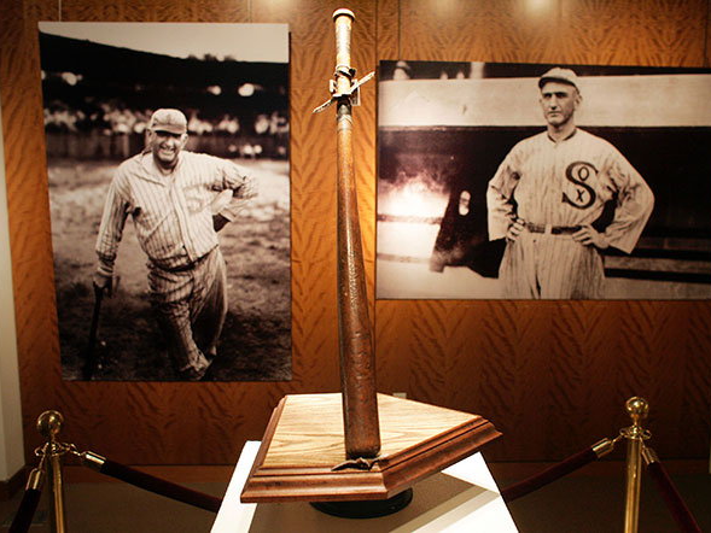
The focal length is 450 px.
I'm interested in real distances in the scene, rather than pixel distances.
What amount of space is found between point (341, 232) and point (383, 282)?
61.5 inches

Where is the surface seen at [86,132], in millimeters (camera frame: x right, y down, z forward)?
(-1565, -783, 2632)

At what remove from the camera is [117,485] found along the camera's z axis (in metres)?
2.84

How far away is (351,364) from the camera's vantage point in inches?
44.5

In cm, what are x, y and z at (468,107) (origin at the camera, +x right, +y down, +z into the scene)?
(67, -94, 264)

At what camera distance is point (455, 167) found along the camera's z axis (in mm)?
2678

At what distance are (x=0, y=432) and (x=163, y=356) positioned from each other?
1.02 meters

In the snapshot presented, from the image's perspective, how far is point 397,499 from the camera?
135 centimetres

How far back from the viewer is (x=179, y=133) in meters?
2.63

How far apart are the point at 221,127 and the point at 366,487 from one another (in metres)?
2.23

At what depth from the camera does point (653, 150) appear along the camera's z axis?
8.80ft

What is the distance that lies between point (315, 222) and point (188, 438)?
5.14 ft

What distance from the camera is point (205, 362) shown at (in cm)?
277

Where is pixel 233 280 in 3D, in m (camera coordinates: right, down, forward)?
(-0.74, 0.08, 2.73)

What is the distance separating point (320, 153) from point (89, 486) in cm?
252

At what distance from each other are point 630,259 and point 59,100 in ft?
11.6

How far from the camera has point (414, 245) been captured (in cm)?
272

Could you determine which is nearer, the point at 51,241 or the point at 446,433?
the point at 446,433

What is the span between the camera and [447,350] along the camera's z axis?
2.78 metres

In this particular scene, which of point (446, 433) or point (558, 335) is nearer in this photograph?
point (446, 433)

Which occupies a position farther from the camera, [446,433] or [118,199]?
[118,199]
